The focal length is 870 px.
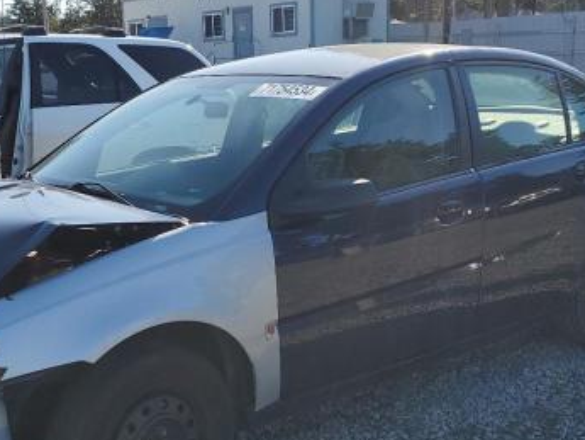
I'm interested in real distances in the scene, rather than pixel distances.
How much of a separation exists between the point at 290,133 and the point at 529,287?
5.48ft

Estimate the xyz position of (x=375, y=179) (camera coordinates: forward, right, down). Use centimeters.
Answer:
(374, 35, -17)

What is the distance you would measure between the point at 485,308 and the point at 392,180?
2.87ft

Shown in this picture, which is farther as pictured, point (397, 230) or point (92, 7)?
point (92, 7)

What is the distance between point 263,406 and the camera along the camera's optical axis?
340cm

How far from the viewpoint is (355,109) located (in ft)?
12.2

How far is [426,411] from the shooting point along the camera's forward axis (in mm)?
4188

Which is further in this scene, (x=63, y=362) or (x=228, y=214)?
(x=228, y=214)

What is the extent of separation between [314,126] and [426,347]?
1.17 m

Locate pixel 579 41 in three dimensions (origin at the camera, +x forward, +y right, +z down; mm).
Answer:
(30266, 9469, -5862)

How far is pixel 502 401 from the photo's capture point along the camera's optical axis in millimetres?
4313

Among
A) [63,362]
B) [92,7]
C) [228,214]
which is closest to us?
[63,362]

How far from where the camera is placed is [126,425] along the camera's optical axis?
291 centimetres

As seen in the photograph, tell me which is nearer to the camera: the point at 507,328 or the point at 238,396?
the point at 238,396

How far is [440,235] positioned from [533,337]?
157 centimetres

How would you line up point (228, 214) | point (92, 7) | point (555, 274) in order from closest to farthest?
point (228, 214), point (555, 274), point (92, 7)

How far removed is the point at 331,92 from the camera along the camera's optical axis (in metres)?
3.67

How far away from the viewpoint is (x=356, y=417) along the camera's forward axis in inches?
162

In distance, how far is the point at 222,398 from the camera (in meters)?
3.19

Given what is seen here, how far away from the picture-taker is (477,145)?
414 cm

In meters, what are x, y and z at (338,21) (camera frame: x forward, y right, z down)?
(35.15, 1.76, -7.78)

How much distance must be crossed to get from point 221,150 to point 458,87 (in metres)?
1.21

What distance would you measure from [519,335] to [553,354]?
317 mm
